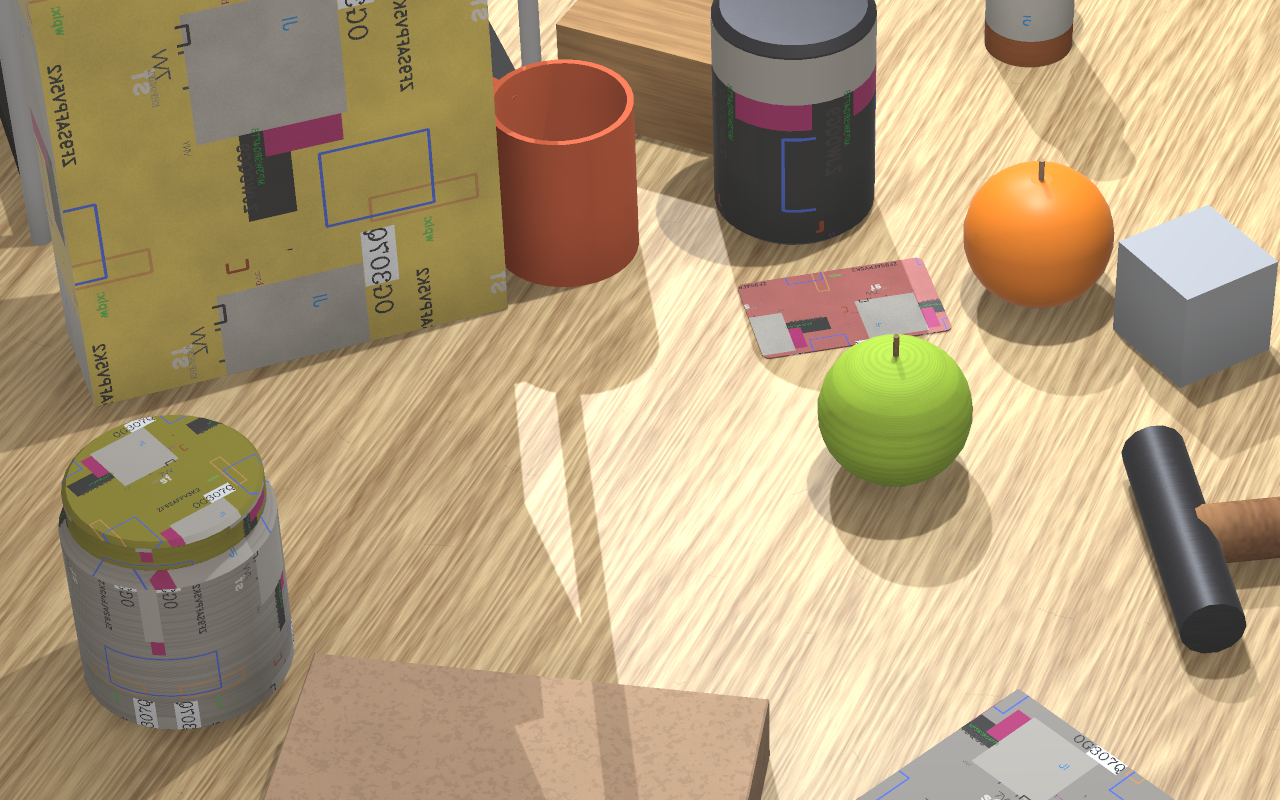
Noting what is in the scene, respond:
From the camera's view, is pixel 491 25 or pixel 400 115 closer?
pixel 400 115

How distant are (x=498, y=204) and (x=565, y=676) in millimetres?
245

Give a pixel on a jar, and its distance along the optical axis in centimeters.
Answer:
(176, 572), 139.5 centimeters

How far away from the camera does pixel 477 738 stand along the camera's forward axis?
1.397 meters

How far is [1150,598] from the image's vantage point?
1.492m

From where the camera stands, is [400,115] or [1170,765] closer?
[1170,765]

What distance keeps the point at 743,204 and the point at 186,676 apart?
0.385 metres

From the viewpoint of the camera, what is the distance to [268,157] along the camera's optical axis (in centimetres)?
155.4

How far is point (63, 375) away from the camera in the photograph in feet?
5.323

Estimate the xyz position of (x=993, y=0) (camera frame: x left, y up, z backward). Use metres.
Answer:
(-0.170, 0.192, -1.770)

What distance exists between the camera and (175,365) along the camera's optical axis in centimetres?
160.5

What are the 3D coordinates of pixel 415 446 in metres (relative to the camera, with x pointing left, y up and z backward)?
(0.096, -0.020, -1.578)

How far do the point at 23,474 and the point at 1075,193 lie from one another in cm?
47.1

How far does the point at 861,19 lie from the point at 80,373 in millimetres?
378

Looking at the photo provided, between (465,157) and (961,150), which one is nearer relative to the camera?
(465,157)

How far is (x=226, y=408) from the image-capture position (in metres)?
1.602

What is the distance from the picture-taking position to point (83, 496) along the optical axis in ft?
4.615

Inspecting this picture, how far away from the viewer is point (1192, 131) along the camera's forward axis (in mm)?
1737

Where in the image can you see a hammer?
(1196,537)
